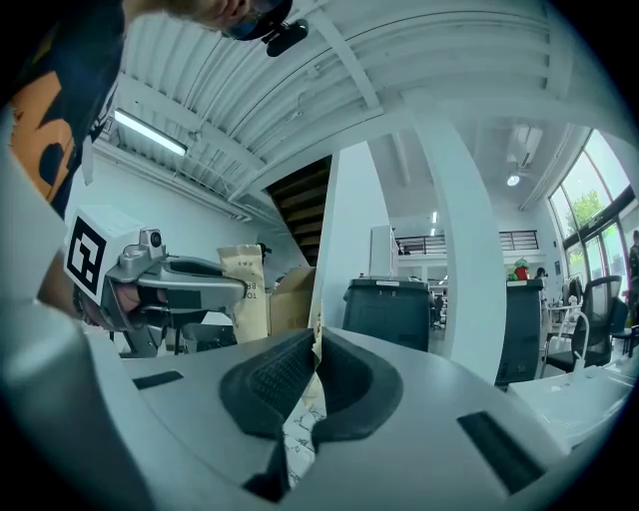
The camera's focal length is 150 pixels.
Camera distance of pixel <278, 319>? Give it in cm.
98.1 cm, roughly.
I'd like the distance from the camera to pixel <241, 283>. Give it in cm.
Depth: 15.9 cm.
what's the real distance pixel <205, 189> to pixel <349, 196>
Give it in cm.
About 278.3 cm.
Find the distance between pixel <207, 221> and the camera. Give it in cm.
266.2 cm.
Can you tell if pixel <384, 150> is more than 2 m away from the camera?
yes
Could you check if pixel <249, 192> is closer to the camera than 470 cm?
yes
